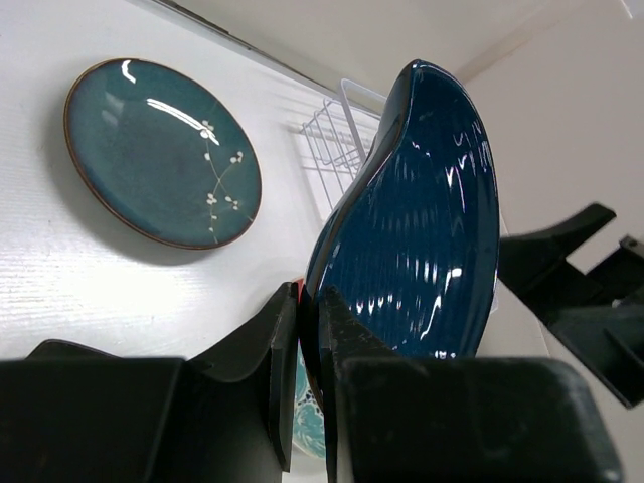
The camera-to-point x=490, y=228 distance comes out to 8 in.
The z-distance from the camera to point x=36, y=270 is 12 in.
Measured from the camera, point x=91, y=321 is 13 in away.
